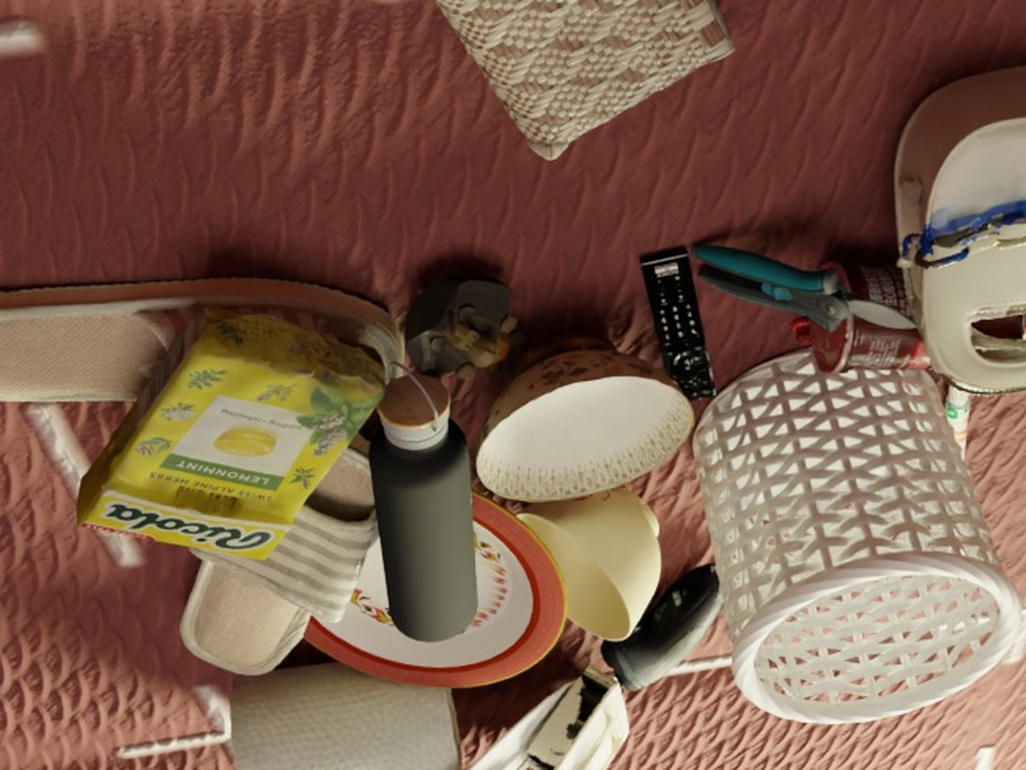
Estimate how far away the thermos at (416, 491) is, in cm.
92.0
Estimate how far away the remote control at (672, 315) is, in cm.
94.3
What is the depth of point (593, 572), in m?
1.002
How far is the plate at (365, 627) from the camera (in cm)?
104.8
